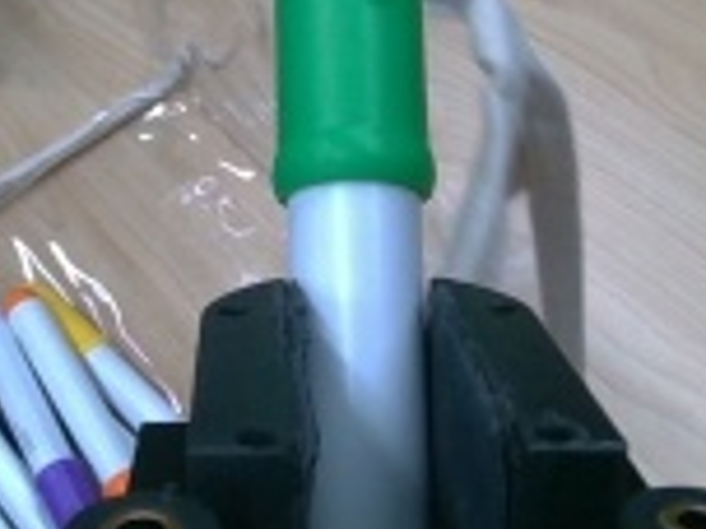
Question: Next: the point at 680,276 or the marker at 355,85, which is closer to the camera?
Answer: marker at 355,85

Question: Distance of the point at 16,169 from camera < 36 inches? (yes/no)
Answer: yes

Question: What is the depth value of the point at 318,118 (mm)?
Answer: 116

